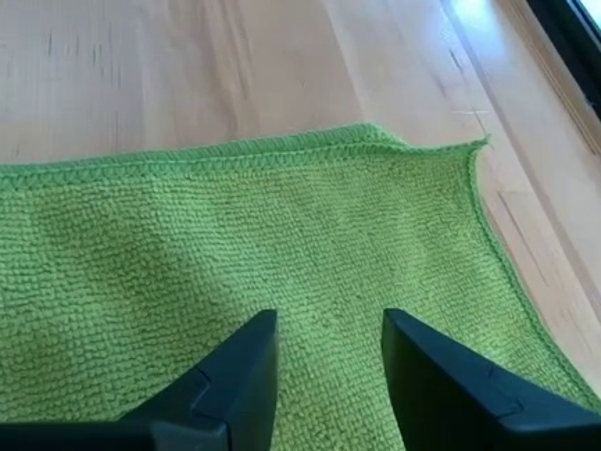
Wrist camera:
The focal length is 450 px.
Q1. how far do I still have to push forward to be even with the lime green microfiber cloth at pixel [49, 282]
A1. 1.0 centimetres

Q2. How far do you have to raise or lower the gripper, in its own frame, to point straight at the lime green microfiber cloth at pixel [49, 282]?
A2. Up: 0.7 centimetres

Q3. Align with the lime green microfiber cloth at pixel [49, 282]: left or right?
A3. Left

